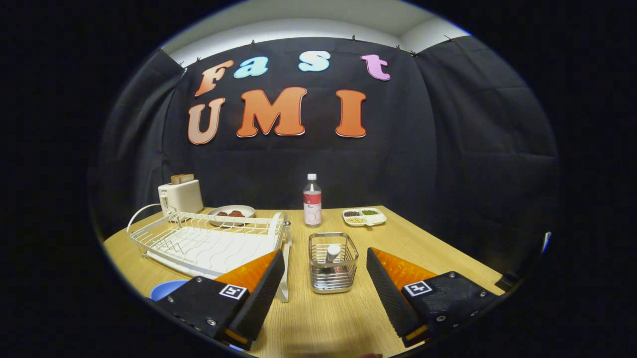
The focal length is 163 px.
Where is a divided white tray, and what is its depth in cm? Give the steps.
Position in the image: (364, 216)
Edges: (342, 217), (386, 217)
Size in pixels = 386 - 342 = 44 px
Real size ≈ 15.0 cm
Distance = focal length * real size / size in pixels = 163 * 15.0 / 44 = 55.6 cm
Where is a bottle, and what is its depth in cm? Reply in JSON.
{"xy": [312, 200], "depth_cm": 47.9}
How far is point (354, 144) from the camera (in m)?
0.730
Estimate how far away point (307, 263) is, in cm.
29.9
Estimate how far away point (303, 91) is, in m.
0.673
